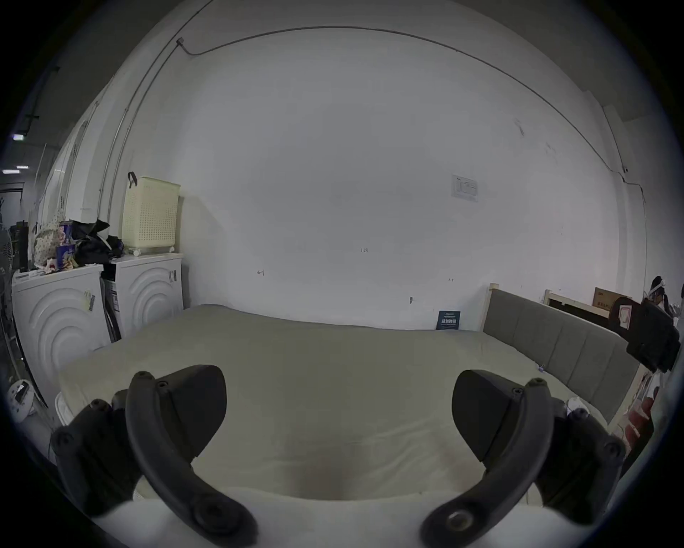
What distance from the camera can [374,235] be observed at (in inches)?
47.32

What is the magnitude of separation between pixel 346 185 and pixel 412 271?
2.211 ft

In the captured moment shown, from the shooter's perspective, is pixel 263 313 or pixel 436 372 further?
pixel 263 313

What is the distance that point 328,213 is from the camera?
3.900ft

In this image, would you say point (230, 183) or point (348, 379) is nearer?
point (348, 379)

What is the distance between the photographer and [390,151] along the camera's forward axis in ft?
3.700

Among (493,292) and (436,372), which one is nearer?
(436,372)

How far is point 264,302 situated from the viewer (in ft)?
4.121

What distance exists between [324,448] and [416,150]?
1.552 metres

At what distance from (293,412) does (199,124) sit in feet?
6.716

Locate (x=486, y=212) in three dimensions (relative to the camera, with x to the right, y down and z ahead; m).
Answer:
(1.031, -0.448, 1.164)

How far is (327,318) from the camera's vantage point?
1259 millimetres

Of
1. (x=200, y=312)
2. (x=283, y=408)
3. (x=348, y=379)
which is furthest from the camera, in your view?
(x=200, y=312)

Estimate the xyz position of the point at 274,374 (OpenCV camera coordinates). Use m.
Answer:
(-0.243, 0.354, 0.639)

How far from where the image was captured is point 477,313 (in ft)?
4.092

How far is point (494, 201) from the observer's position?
115.1 centimetres

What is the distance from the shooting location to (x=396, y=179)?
115.5cm

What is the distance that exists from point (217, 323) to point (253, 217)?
27.28 inches

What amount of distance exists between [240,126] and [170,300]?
1.323 metres

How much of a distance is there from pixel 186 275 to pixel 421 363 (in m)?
1.660

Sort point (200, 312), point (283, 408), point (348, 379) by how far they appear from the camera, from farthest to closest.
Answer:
point (200, 312)
point (348, 379)
point (283, 408)

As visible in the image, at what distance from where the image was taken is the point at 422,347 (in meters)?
0.955

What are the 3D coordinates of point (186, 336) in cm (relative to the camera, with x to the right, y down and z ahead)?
(-73.1, 28.8, 73.5)
